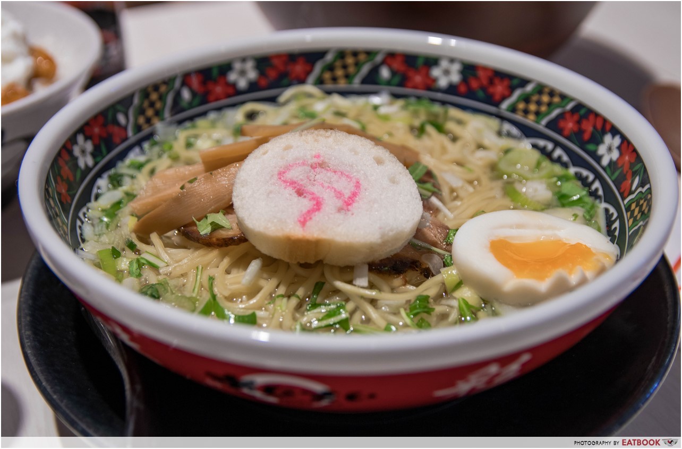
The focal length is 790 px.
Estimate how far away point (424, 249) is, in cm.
26.1
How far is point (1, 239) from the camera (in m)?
0.32
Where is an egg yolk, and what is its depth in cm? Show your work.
Position in the image: (543, 257)
Edges: (493, 255), (609, 257)
Span in pixels = sqrt((609 - 493)^2 + (257 - 255)^2) = 116 px
Actual span ≈ 3.6 cm
Distance = focal length * actual span / span in pixels = 790 * 3.6 / 116 = 24.5 cm
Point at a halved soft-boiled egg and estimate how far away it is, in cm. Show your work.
Position in the image: (528, 255)
Edges: (452, 256), (617, 255)
Span in pixels = sqrt((617 - 452)^2 + (256 - 255)^2) = 165 px
Actual span ≈ 5.2 cm
Distance = focal length * actual span / span in pixels = 790 * 5.2 / 165 = 24.9 cm
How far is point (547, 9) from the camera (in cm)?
36.7
